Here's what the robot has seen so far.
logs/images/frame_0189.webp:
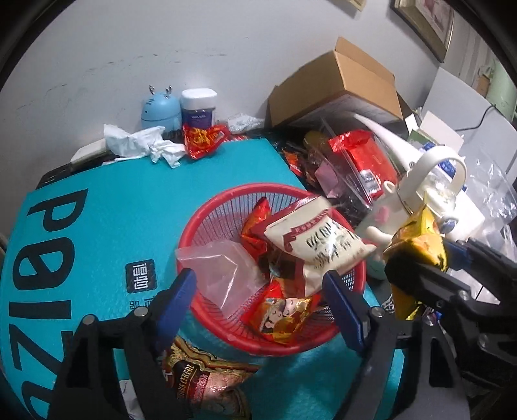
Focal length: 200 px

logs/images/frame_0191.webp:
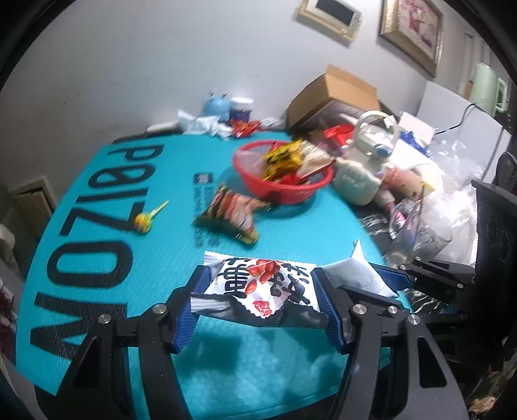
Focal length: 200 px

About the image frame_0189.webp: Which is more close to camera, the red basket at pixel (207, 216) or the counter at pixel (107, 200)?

The red basket.

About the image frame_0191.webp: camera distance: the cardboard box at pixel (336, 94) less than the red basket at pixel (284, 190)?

No.

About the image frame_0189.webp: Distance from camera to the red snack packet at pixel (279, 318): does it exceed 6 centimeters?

Yes.

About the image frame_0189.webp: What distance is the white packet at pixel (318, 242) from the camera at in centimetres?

Roughly 15.0 centimeters.

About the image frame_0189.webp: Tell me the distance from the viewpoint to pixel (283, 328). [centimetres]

Roughly 13.4 centimeters.

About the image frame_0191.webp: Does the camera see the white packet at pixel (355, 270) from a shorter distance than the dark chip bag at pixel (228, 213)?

Yes.

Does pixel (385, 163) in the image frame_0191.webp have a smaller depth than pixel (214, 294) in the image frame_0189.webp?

No.

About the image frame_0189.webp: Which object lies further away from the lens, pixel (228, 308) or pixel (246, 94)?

Pixel (246, 94).

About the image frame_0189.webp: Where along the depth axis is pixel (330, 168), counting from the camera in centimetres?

Roughly 31.5 centimeters.

